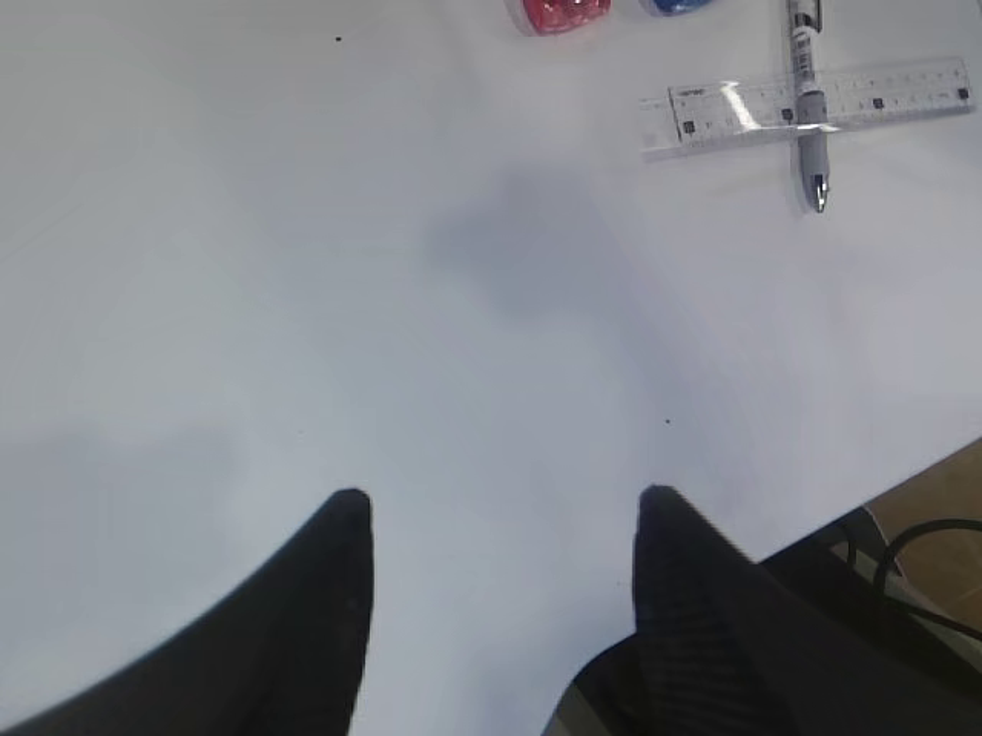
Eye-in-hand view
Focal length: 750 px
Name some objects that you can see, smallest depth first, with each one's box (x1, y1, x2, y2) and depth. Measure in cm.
1. clear plastic ruler: [641, 58, 976, 159]; 33.9 cm
2. gray pen: [789, 0, 830, 213]; 35.6 cm

